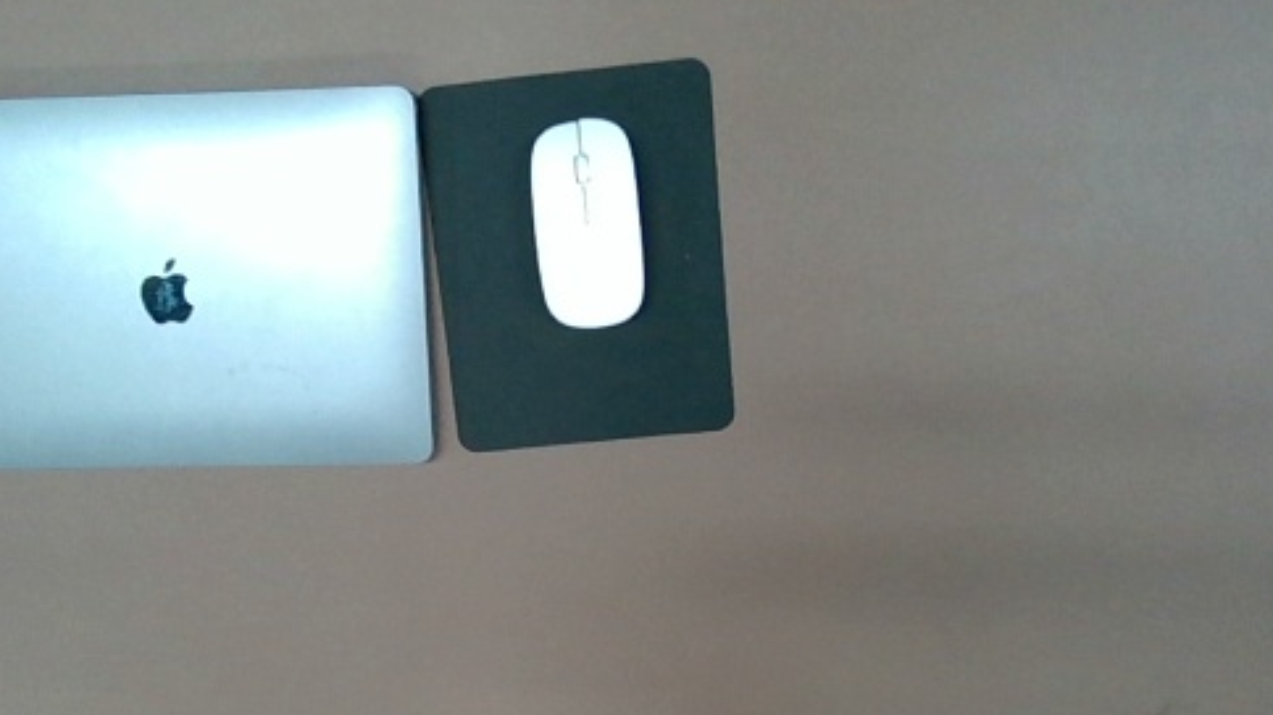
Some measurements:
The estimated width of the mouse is 5.9 centimeters.
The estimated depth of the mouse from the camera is 56.9 centimeters.
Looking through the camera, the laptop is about 58.2 centimeters away.
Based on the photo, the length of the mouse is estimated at 11.2 centimeters.
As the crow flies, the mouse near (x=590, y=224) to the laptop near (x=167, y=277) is 24.5 centimeters.
